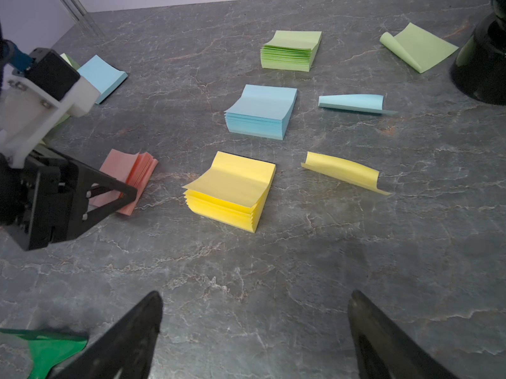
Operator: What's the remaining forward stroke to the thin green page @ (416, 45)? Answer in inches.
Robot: 11.2
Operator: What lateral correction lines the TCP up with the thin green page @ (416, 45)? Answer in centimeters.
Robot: 22.5 right
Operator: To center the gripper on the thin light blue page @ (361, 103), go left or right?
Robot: right
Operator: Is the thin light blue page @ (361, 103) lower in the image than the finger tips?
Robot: no
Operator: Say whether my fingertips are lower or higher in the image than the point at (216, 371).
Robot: higher
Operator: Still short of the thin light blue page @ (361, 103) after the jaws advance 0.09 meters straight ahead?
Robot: yes
